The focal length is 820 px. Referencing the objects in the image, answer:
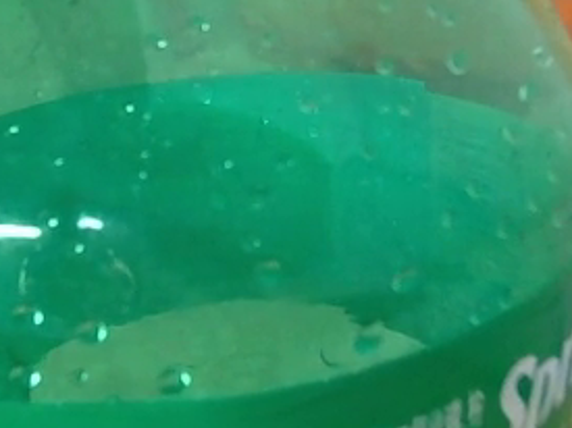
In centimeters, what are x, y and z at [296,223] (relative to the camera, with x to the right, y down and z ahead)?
(0.1, 0.0, 4.4)

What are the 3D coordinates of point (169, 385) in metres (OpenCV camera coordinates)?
(-0.006, 0.008, 0.041)

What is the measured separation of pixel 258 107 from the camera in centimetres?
4.5

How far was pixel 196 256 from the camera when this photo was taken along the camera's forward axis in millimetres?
43

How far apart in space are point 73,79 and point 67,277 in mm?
11

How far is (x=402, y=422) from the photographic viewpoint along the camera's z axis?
0.143 ft

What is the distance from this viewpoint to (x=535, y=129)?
0.171ft

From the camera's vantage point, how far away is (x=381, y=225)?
0.04 meters

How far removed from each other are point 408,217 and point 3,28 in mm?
26

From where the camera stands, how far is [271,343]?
4.2 centimetres

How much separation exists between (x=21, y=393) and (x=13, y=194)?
0.01 meters

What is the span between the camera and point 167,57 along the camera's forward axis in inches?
1.77

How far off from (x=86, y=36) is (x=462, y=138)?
23mm

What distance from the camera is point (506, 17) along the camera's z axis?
2.14 inches

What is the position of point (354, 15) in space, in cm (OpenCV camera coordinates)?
(0.4, -1.2, 4.8)

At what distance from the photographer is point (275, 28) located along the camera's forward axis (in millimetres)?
46
